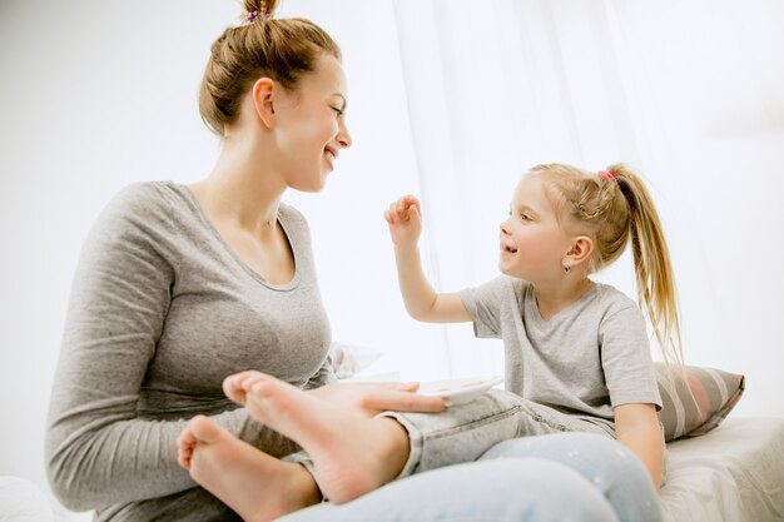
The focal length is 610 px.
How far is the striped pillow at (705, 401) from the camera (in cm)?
133.5
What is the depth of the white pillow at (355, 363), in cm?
202.9
